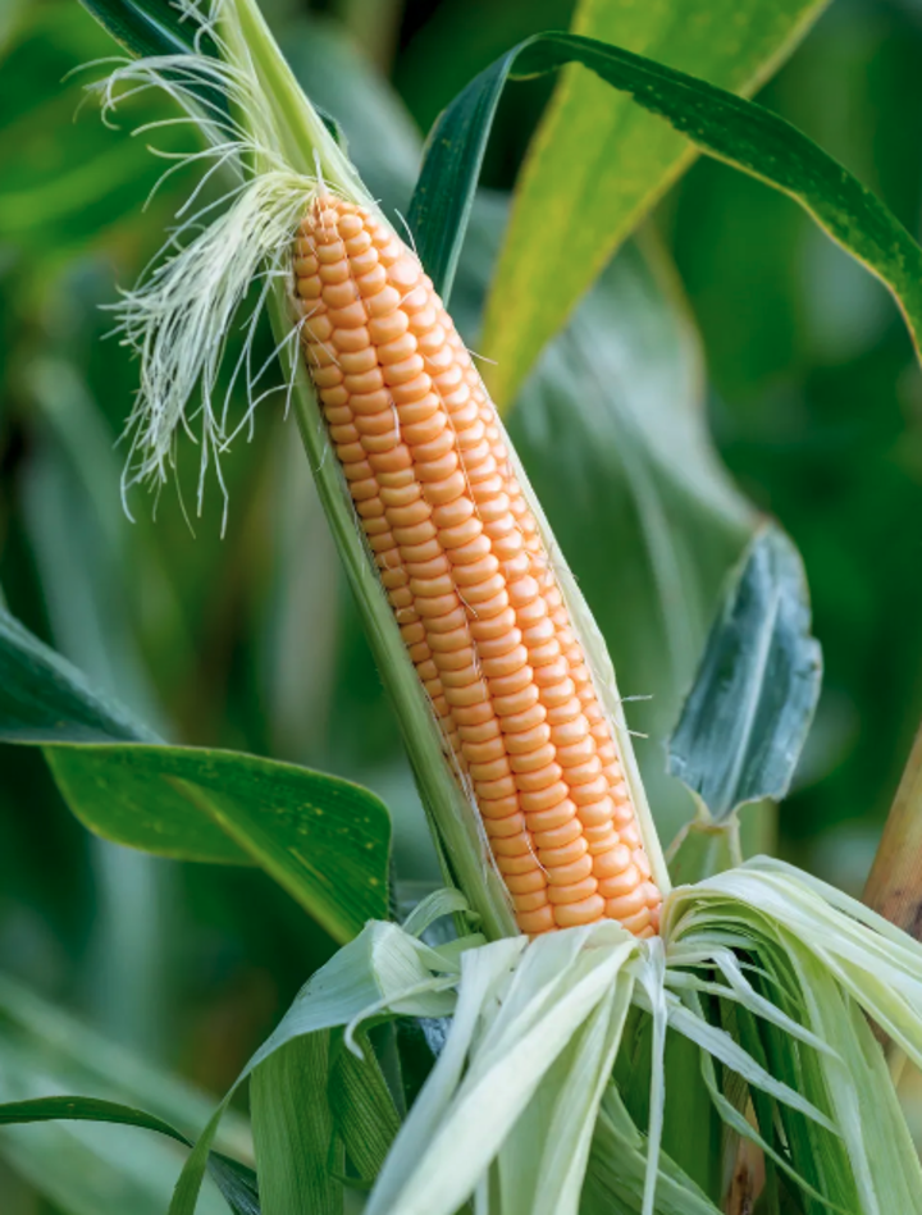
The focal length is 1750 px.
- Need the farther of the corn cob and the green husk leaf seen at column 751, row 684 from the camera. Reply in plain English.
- The green husk leaf is farther.
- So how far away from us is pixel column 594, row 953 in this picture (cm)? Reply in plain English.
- About 38.3 centimetres from the camera.
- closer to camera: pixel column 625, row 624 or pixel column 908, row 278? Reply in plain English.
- Pixel column 908, row 278 is in front.
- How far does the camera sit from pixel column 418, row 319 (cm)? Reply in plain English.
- The depth is 38.8 centimetres.
